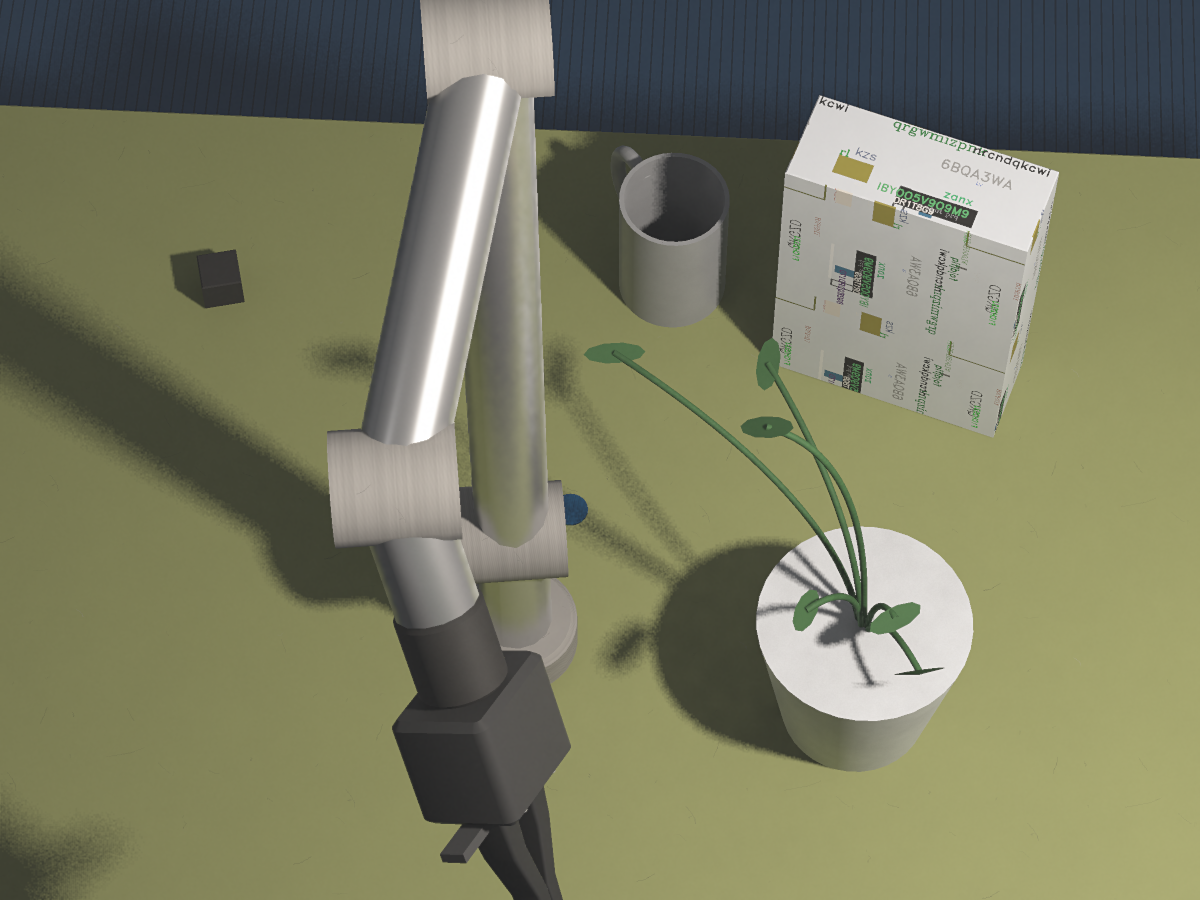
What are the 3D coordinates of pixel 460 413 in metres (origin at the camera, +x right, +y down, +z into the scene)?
(-0.091, -0.024, 2.431)

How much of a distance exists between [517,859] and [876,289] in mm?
554

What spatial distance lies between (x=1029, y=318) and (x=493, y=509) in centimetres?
42.0

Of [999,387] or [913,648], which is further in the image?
[999,387]

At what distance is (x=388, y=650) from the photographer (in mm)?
2348

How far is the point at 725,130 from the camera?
362.4cm

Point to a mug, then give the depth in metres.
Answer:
(670,236), 2.491 metres

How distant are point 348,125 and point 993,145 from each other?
1210 mm

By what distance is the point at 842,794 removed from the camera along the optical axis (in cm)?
230.0

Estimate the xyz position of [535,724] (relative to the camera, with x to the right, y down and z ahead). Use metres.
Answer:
(-0.033, 0.139, 1.896)

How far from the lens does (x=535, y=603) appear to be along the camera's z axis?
7.433 ft

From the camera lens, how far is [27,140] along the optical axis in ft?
8.315

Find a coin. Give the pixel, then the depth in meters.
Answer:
[574, 509], 2.394 meters

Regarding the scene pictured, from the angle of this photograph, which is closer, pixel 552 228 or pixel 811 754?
pixel 811 754

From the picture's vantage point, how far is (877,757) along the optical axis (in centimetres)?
228.0

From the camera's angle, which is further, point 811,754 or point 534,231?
point 811,754

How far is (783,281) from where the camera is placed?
235.6 centimetres

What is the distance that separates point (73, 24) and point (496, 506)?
1656mm

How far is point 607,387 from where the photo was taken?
244.0cm
